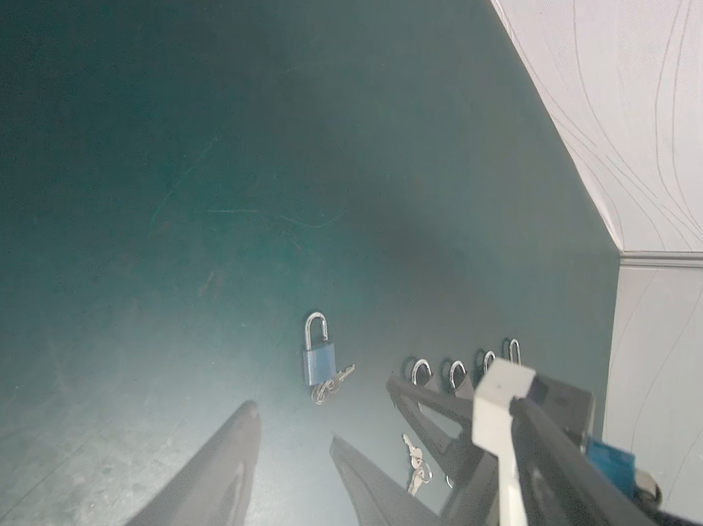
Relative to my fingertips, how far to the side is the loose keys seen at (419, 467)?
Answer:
right: 1.5 in
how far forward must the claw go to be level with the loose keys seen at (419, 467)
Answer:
approximately 5.5 in
